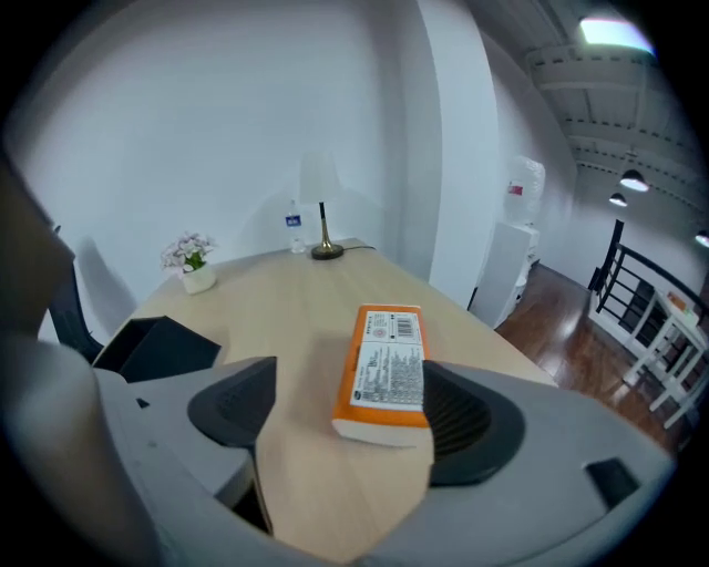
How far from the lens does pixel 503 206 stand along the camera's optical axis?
0.883 m

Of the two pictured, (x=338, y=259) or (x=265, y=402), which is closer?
(x=265, y=402)

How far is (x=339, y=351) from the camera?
257 mm

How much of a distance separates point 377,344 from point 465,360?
161 mm

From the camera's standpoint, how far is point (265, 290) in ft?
1.414

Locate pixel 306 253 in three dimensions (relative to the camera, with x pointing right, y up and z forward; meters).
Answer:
(-0.205, 0.125, 0.678)

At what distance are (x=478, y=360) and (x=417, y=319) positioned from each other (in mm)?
134

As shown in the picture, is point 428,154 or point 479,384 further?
point 428,154

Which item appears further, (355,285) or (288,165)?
(288,165)

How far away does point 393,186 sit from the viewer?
791 millimetres

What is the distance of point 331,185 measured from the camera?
0.495 meters

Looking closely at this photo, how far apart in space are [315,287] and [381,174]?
67.6cm

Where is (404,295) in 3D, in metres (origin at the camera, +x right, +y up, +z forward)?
(0.119, -0.030, 0.389)

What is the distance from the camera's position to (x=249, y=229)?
652 millimetres

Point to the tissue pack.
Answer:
(388,372)

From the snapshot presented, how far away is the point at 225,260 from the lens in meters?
0.661

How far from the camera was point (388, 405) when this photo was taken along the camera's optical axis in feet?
0.402

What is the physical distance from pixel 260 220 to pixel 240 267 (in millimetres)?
226
